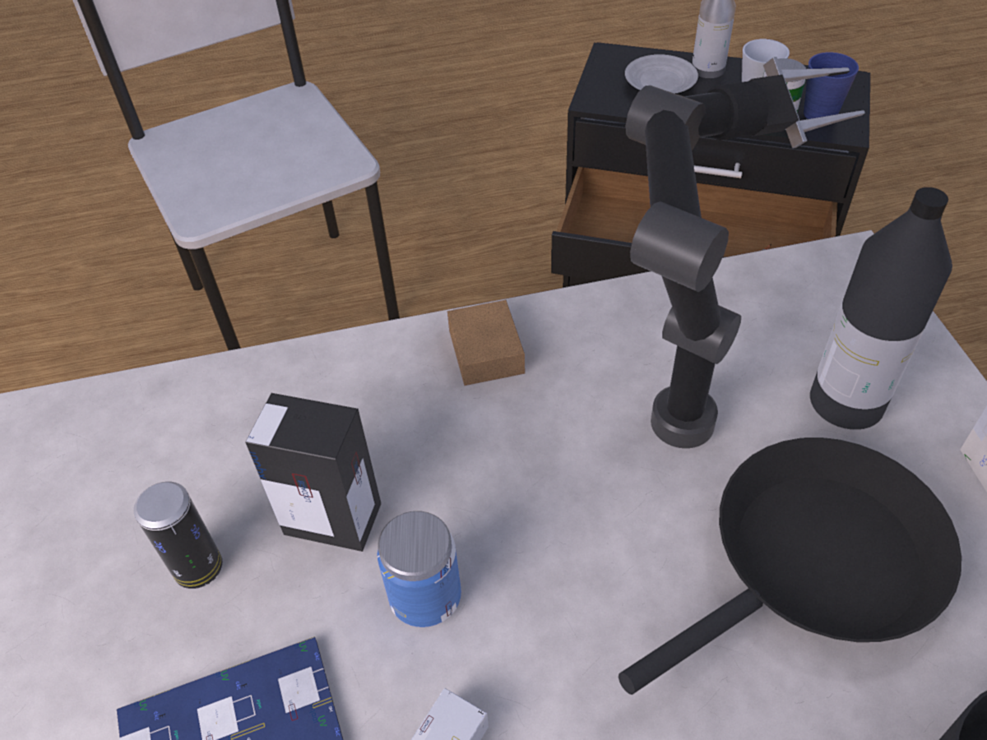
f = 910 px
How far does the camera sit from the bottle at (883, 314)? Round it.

Looks like 93 centimeters.

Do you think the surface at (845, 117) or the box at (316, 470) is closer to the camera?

That would be the box at (316, 470).

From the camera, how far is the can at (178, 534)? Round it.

89 centimeters from the camera.

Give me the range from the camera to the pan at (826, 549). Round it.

I'd estimate 97 centimeters.

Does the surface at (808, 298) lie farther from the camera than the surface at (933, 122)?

no

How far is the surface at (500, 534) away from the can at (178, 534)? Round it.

Around 33 centimeters.

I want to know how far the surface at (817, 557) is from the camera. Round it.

Estimated at 96 centimeters.

